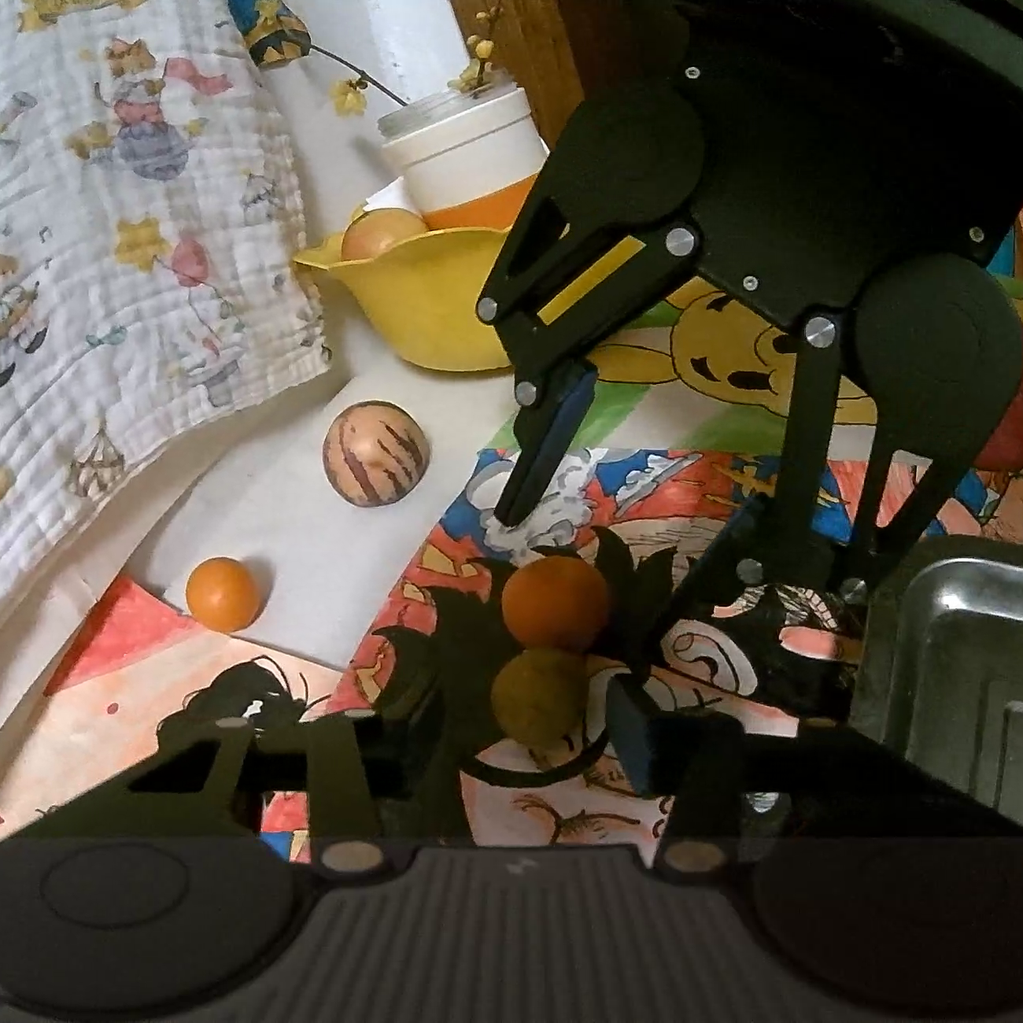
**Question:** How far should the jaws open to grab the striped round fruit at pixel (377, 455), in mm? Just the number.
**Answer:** 49

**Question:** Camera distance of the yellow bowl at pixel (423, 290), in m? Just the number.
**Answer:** 0.266

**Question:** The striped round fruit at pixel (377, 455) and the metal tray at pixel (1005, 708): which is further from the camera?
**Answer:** striped round fruit

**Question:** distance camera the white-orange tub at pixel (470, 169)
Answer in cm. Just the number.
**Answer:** 25.2

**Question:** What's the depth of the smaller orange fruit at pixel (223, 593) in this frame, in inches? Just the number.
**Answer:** 8.8

